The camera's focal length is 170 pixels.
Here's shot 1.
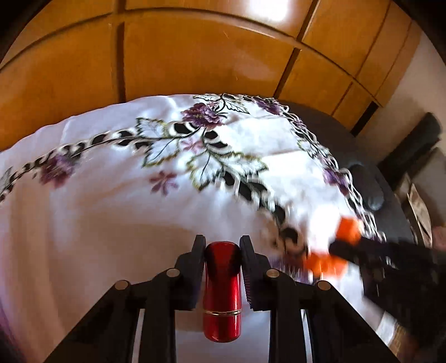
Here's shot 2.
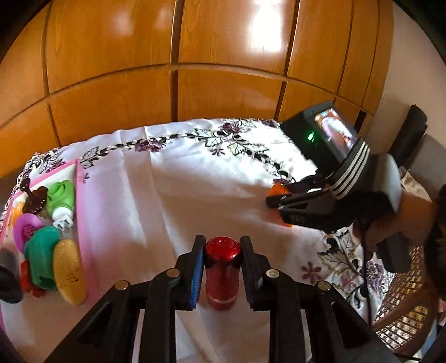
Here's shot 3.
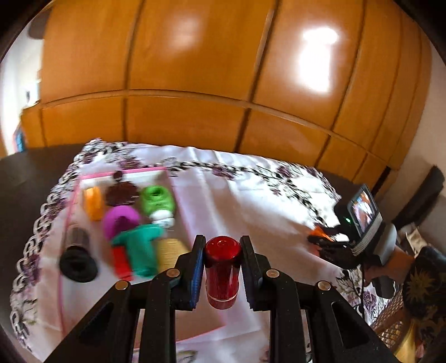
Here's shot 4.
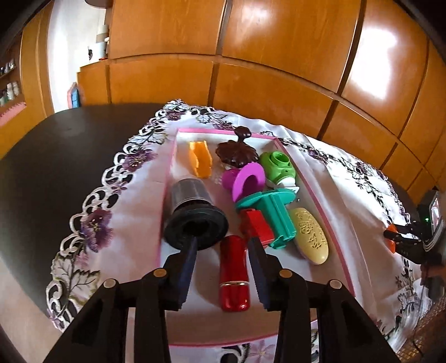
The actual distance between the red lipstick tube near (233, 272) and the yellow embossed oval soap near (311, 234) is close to 9.7 centimetres.
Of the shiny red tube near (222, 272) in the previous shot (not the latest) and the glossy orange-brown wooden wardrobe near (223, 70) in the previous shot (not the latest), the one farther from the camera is the glossy orange-brown wooden wardrobe.
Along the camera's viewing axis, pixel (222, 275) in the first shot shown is 9.2 centimetres out.
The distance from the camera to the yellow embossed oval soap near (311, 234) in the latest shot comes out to 16.7 centimetres.
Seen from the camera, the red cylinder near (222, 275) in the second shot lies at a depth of 9.9 centimetres.
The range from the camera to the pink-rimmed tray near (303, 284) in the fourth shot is 6.7 centimetres.
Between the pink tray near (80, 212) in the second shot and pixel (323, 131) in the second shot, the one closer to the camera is pixel (323, 131) in the second shot.
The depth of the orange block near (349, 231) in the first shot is 12.1 centimetres.
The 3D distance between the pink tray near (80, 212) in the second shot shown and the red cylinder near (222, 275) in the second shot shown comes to 17.5 centimetres.
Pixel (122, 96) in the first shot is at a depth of 24.6 centimetres.
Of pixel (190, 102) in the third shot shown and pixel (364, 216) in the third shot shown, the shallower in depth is pixel (364, 216) in the third shot shown.
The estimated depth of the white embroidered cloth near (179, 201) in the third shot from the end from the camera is 22.6 centimetres.
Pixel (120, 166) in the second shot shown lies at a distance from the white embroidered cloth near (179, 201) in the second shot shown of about 13.8 centimetres.
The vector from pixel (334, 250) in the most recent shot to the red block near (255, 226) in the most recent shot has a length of 10.6 centimetres.
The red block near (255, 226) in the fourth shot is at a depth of 15.9 centimetres.
